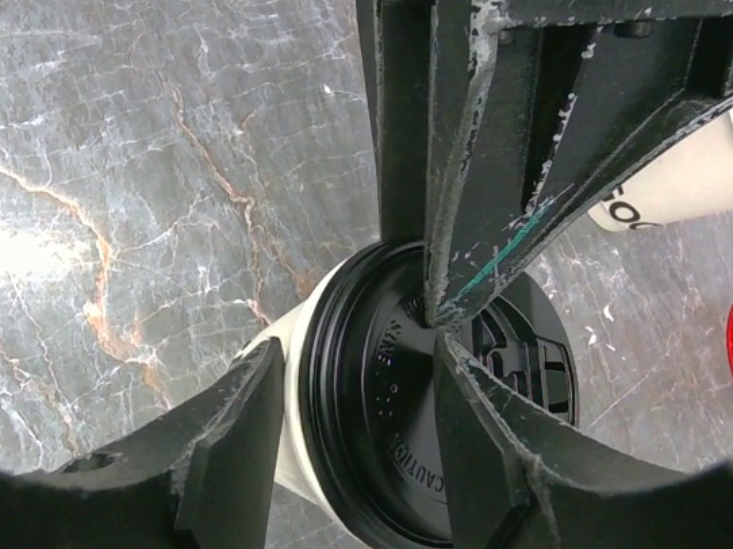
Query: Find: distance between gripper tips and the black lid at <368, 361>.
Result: 0.3 inches.
